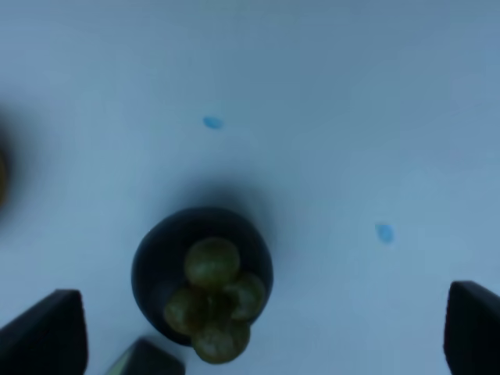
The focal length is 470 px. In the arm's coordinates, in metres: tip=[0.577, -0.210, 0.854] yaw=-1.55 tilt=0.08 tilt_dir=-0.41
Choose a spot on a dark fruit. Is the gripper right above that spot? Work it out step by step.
Dark fruit: pixel (212, 259)
Spot straight below the gripper: (249, 174)
Error right in the image ≈ -0.016 m
Error up in the image ≈ -0.020 m
Image right, in the arm's axes = (cos(yaw), sin(yaw)) = (cos(-1.55), sin(-1.55)) = (0.021, -1.000)
Image up, in the arm's axes = (-sin(yaw), cos(yaw)) = (1.000, 0.021)
Move = error right × image right + error up × image up = -0.016 × (0.021, -1.000) + (-0.020) × (1.000, 0.021) = (-0.020, 0.016) m
Goal = tip + move = (0.577, -0.210) + (-0.020, 0.016) = (0.557, -0.194) m
Distance to move = √((-0.020)² + 0.016²) = 0.026 m
Lined up (within 0.02 m)? 0.026 ≥ 0.02, so no
